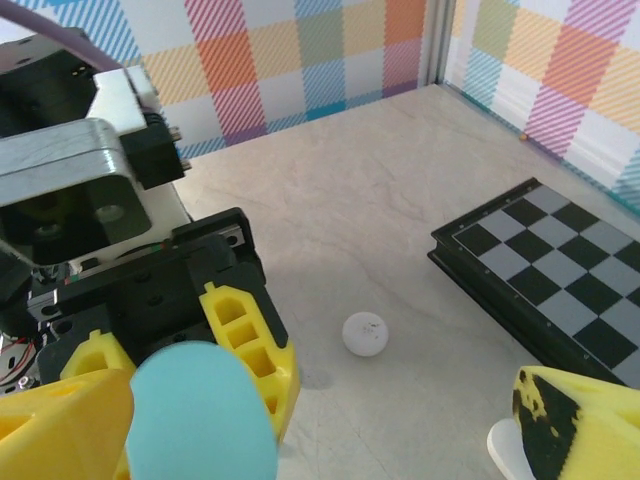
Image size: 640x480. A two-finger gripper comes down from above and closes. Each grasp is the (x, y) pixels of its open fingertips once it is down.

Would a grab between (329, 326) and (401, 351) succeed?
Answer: Yes

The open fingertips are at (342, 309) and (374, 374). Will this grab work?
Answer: Yes

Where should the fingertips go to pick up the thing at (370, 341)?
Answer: [[333, 336], [396, 339]]

